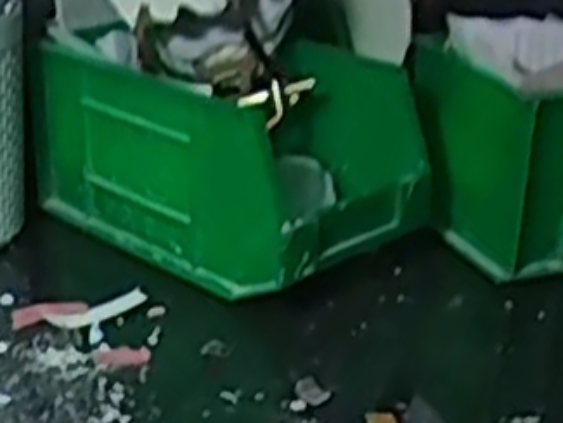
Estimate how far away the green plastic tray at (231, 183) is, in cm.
56.0
